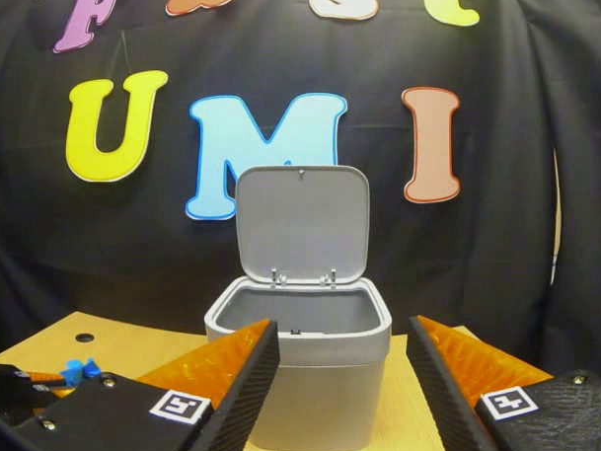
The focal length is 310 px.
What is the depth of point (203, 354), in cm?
10.4
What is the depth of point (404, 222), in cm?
69.7
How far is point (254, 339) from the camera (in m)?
0.13
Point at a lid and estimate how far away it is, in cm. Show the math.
Pixel: (300, 200)
Edge pixels: (236, 225), (368, 225)
Span in the image = 368 - 236 = 132 px
True span ≈ 18.8 cm
Depth = focal length · true span / span in the image = 310 · 18.8 / 132 = 44.2 cm
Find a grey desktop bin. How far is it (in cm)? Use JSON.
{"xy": [304, 286], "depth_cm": 43.5}
